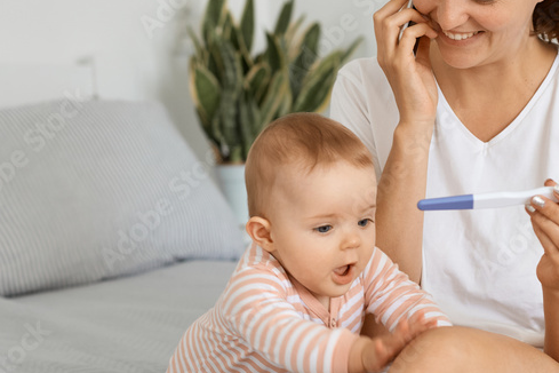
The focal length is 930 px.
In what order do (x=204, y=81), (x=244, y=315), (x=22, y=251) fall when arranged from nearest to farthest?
(x=244, y=315) < (x=22, y=251) < (x=204, y=81)

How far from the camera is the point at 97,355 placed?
1.69 meters

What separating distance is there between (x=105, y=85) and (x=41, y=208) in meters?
0.85

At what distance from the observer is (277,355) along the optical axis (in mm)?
1022

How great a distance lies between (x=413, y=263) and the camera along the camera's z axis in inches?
53.4

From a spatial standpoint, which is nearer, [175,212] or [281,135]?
[281,135]

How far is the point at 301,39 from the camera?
3183 mm

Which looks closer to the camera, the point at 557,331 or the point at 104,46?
the point at 557,331

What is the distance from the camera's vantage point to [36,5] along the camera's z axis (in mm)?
2820

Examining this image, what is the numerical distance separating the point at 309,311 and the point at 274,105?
6.09 ft

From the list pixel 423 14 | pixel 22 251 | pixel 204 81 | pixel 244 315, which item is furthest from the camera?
pixel 204 81

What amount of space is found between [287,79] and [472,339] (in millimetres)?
2008

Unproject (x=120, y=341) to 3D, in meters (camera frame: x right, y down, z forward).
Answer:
(-0.30, 0.29, 1.76)

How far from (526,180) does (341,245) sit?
40cm

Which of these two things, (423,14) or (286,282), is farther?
(423,14)

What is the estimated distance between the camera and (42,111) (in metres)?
2.39

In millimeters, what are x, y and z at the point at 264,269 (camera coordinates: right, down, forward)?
(-18, 100, 1119)

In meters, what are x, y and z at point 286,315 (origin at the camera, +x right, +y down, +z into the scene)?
(0.01, 0.14, 1.05)

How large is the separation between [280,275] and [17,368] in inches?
27.9

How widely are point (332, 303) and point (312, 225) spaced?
0.12 meters

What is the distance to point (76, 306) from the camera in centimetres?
204

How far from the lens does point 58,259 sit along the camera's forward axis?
7.19 feet

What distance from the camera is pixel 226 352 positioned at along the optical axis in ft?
3.73
